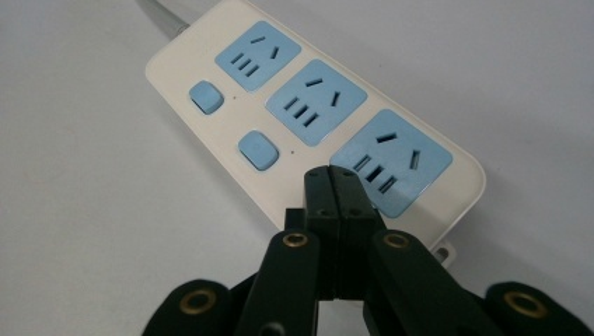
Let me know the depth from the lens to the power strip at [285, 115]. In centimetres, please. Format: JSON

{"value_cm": 13}

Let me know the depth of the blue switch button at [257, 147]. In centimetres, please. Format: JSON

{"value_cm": 13}

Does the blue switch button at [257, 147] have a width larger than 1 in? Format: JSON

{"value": false}

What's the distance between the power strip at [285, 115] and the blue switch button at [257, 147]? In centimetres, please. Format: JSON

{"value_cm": 2}

